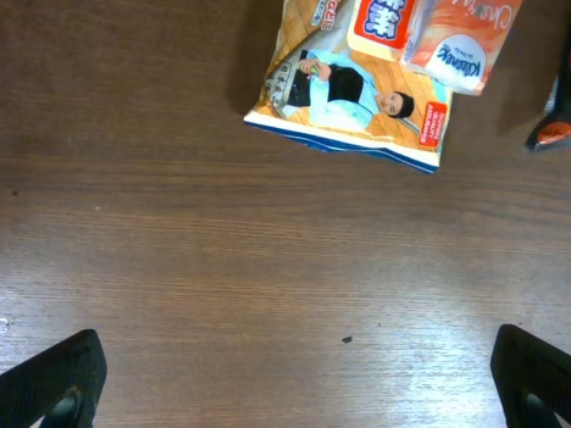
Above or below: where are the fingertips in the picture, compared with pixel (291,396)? Above.
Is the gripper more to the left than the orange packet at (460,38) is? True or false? True.
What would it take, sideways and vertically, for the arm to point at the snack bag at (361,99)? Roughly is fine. 0.04 metres right; 0.03 metres up.
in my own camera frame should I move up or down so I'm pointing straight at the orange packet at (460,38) Up.
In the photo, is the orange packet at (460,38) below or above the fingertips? Above.
